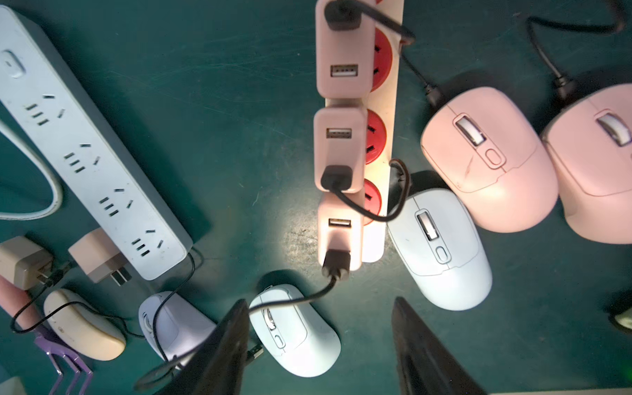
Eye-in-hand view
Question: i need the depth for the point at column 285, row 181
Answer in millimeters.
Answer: About 210 millimeters.

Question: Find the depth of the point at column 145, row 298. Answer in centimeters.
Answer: About 29.0 centimeters.

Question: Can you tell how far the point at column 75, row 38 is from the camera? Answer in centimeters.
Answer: About 19.5 centimeters.

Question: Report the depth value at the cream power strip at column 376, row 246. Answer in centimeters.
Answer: About 19.1 centimeters.

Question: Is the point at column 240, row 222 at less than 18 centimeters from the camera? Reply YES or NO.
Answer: NO.

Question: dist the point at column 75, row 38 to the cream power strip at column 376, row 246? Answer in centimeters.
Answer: About 30.7 centimeters.

